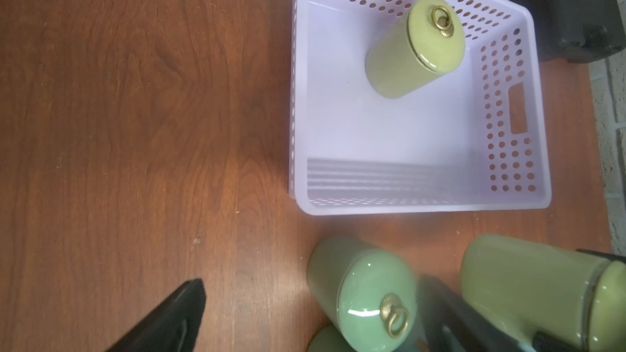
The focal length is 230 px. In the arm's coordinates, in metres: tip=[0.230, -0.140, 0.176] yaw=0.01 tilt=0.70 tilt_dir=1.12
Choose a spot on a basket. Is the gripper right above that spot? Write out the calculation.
Basket: at (428, 151)
Spot straight below the gripper: (260, 225)
Offset right in the picture ≈ 0.237 m
Offset up in the picture ≈ 0.086 m
Picture right, in the arm's axes = (cos(yaw), sin(yaw)) = (cos(0.01), sin(0.01)) = (1.000, 0.010)
Picture up, in the arm's axes = (-sin(yaw), cos(yaw)) = (-0.010, 1.000)
Move = offset right × picture right + offset up × picture up = 0.237 × (1.000, 0.010) + 0.086 × (-0.010, 1.000) = (0.236, 0.088) m
New position = tip + move = (0.230, -0.140) + (0.236, 0.088) = (0.466, -0.052) m
Length of the move = √(0.236² + 0.088²) = 0.252 m
Lined up (within 0.02 m)? 0.252 ≥ 0.02, so no
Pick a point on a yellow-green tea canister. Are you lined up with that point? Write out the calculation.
Yellow-green tea canister: at (419, 51)
Spot straight below the gripper: (260, 225)
Offset right in the picture ≈ 0.148 m
Offset up in the picture ≈ 0.170 m
Picture right, in the arm's axes = (cos(yaw), sin(yaw)) = (cos(0.01), sin(0.01)) = (1.000, 0.010)
Picture up, in the arm's axes = (-sin(yaw), cos(yaw)) = (-0.010, 1.000)
Move = offset right × picture right + offset up × picture up = 0.148 × (1.000, 0.010) + 0.170 × (-0.010, 1.000) = (0.146, 0.171) m
New position = tip + move = (0.230, -0.140) + (0.146, 0.171) = (0.376, 0.031) m
Length of the move = √(0.146² + 0.171²) = 0.225 m
Lined up (within 0.02 m)? 0.225 ≥ 0.02, so no
